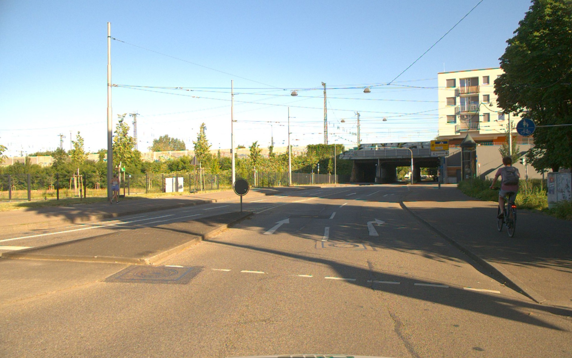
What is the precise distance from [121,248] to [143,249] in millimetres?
561

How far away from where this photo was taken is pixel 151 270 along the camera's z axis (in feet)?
26.1

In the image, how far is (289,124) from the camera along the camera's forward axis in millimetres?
65436

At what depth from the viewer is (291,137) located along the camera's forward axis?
6552 cm

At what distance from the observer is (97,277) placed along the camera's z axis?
23.9 ft

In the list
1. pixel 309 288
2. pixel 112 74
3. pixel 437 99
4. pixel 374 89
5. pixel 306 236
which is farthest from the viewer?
pixel 437 99

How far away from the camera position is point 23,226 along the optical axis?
59.0 ft

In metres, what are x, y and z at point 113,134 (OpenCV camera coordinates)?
(-10.83, -2.42, 29.33)

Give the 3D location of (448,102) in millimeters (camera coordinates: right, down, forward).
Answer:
(26039, -11602, 79248)

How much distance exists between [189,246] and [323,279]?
177 inches

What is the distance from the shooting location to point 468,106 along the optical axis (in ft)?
259

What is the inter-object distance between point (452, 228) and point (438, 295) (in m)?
7.97

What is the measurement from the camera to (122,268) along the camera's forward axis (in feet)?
26.5

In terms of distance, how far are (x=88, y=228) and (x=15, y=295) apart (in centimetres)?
1226

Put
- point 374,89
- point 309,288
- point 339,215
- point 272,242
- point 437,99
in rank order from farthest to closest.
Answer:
1. point 437,99
2. point 374,89
3. point 339,215
4. point 272,242
5. point 309,288

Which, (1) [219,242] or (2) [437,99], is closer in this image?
(1) [219,242]

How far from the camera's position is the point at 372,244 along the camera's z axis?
37.3 feet

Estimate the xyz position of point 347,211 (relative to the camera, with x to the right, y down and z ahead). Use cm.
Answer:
(260, 157, 2220)

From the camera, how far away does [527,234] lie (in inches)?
469

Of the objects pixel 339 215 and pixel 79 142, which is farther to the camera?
pixel 79 142

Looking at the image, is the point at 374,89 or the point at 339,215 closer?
the point at 339,215

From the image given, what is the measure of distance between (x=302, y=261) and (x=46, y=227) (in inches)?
528

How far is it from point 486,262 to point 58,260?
7.96m
